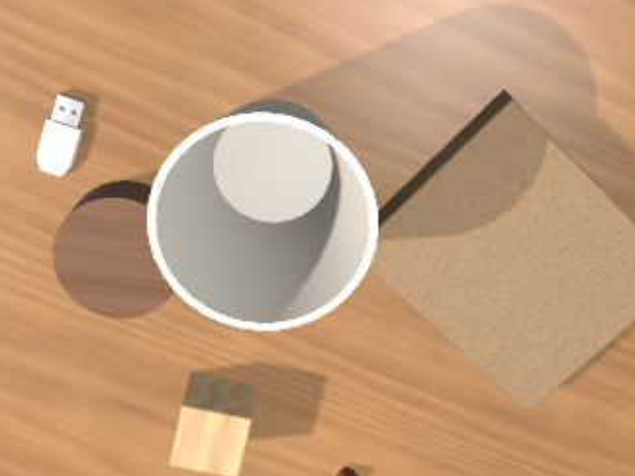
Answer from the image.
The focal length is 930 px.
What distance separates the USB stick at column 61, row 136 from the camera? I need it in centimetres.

40 cm

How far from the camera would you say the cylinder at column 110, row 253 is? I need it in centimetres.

40 cm

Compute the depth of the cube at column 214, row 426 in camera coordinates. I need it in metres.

0.43 m

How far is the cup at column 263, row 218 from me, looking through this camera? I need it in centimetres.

42 cm

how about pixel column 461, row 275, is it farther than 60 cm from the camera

no

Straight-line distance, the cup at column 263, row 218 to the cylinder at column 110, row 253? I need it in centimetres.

7 cm

